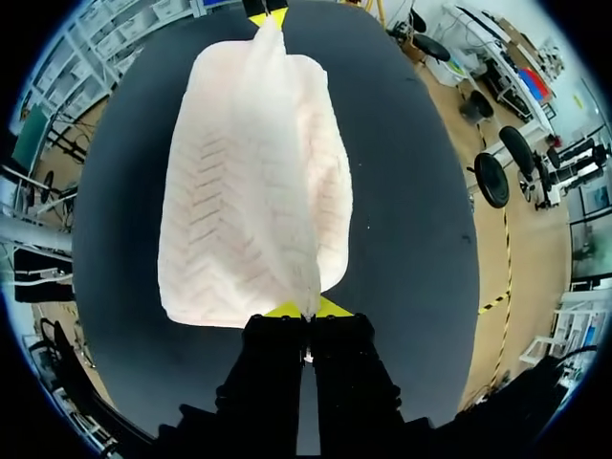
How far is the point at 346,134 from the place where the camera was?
22.5cm

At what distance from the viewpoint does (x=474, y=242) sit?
0.21m

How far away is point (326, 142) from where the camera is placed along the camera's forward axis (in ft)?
0.64

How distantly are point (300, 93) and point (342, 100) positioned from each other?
6.4 centimetres

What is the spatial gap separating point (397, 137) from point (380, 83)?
0.359ft

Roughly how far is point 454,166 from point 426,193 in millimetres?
81

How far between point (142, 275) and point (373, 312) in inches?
10.94

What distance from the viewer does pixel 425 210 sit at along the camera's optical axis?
0.21 m

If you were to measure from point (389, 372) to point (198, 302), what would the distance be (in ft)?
0.73

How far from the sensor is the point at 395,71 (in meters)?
0.26

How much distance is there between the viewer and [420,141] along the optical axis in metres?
0.23

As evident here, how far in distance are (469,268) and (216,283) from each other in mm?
299

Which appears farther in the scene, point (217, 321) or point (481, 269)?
point (481, 269)

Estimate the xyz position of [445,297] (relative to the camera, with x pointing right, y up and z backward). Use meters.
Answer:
(0.167, -0.088, -0.198)

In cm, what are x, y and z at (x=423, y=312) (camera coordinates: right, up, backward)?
(13.1, -10.0, -19.4)

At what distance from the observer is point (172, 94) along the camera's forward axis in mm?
226

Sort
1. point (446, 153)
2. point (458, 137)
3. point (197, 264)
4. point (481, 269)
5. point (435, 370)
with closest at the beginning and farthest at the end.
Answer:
1. point (197, 264)
2. point (435, 370)
3. point (446, 153)
4. point (481, 269)
5. point (458, 137)

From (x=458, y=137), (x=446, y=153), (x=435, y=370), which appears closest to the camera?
(x=435, y=370)

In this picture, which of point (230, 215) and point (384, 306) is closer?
point (230, 215)

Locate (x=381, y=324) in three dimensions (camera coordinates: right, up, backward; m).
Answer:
(0.076, -0.105, -0.190)

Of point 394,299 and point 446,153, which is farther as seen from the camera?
point 446,153

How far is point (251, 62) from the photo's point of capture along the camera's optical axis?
7.66 inches

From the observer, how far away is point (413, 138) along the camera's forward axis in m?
0.23
